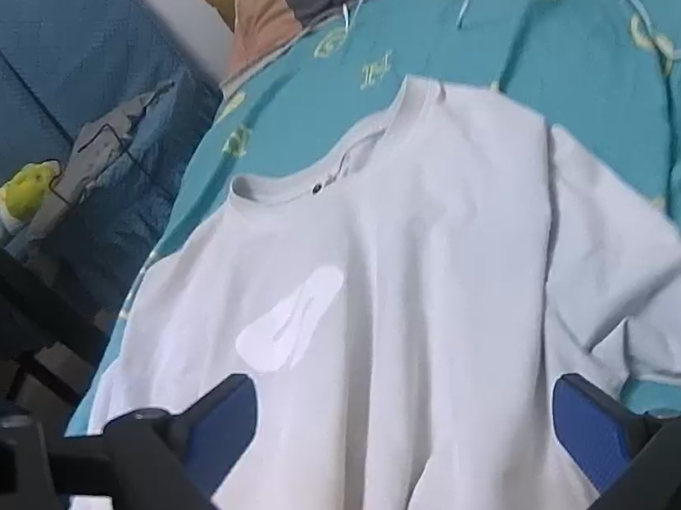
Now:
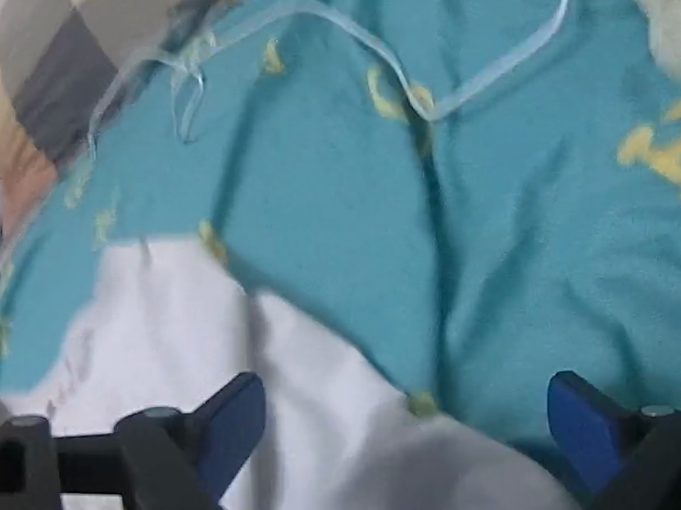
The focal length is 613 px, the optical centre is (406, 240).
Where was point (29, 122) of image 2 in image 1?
out of view
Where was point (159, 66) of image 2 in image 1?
out of view
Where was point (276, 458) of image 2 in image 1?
[559, 212]
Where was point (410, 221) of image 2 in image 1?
[654, 112]
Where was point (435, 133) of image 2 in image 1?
[673, 67]
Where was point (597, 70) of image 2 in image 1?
out of view
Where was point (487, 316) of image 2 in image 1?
out of view
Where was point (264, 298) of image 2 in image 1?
[554, 129]
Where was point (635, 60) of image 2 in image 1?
out of view
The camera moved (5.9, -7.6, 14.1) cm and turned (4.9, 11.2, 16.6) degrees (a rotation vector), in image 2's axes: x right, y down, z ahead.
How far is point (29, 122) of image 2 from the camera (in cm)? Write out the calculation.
Match in image 1: out of view, so can't triangulate
Estimated depth ≈ 72.1 cm
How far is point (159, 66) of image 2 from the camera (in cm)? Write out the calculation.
Match in image 1: out of view, so can't triangulate
Estimated depth ≈ 66.8 cm
